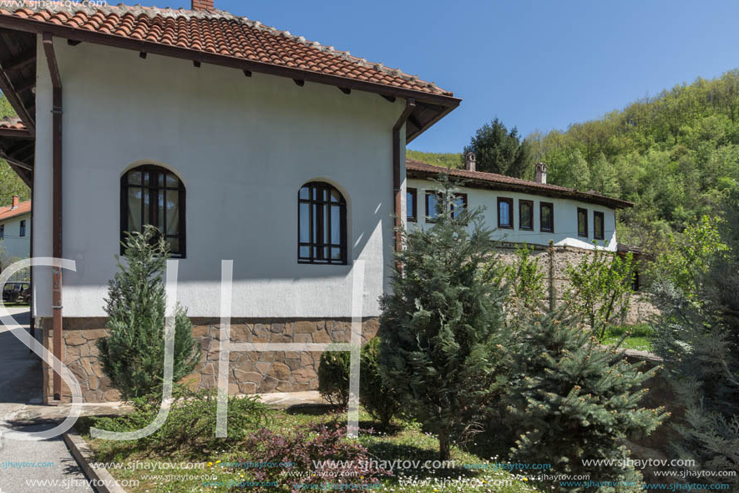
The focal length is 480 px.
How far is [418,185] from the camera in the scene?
65.2 ft

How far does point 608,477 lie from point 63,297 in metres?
7.25

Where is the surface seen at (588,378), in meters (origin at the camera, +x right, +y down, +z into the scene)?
(1.61, 0.97, 3.55)

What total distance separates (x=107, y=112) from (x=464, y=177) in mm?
16426

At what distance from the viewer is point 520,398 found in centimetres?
381

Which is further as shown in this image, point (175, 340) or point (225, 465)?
point (175, 340)

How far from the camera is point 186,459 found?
507 centimetres

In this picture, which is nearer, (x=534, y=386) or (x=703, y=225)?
(x=534, y=386)

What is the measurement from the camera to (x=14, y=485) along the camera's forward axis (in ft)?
14.9

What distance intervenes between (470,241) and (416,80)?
16.8 ft

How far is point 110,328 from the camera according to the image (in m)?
5.89

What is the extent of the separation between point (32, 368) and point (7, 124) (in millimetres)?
5049

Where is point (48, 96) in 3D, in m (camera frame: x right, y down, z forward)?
(-4.80, -2.24, 7.16)

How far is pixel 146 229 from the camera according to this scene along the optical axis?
6.26 meters

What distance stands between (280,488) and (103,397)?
4.77 m

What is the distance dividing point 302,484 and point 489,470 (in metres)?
2.28

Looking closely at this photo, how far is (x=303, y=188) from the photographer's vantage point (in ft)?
29.5

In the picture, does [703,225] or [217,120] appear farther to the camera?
[703,225]

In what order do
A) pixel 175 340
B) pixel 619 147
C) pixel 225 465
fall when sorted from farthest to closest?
pixel 619 147
pixel 175 340
pixel 225 465

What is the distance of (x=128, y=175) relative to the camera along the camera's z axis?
7797mm

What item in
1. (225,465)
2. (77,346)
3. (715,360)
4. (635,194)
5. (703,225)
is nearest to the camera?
(715,360)

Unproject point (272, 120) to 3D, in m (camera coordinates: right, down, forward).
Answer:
(-1.72, -2.24, 8.56)

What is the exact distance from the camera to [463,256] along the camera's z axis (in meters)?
5.16
